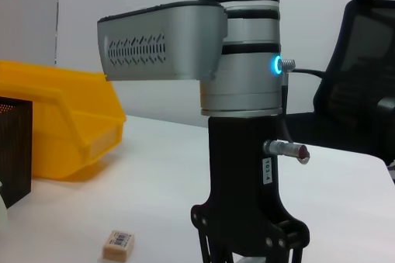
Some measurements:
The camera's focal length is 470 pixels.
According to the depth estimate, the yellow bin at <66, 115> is 55.0cm from the camera.
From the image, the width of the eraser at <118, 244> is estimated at 2.4cm.
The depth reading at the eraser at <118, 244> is 42.7cm.
